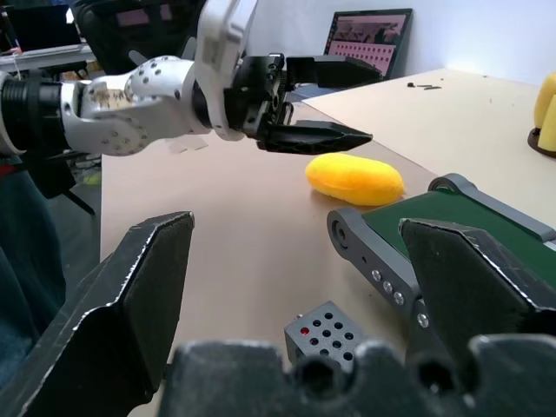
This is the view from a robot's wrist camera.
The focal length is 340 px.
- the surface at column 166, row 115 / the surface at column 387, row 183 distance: 21 cm
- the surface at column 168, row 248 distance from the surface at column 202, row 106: 21 cm
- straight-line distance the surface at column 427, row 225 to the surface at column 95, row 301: 8 cm
